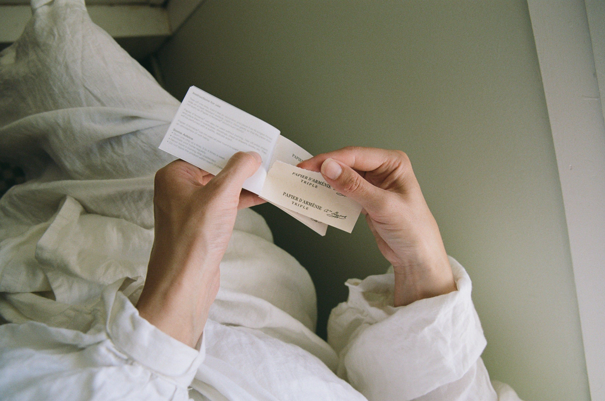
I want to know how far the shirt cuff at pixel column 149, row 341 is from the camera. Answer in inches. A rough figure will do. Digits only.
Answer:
11
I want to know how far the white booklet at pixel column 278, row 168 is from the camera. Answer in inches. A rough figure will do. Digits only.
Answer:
15
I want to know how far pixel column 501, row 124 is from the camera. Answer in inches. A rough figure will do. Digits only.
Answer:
15
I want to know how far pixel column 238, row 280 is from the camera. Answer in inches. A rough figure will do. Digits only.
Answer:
16
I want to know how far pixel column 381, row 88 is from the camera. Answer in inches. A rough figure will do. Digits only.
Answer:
18
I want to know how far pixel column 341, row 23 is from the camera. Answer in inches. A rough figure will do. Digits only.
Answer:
18
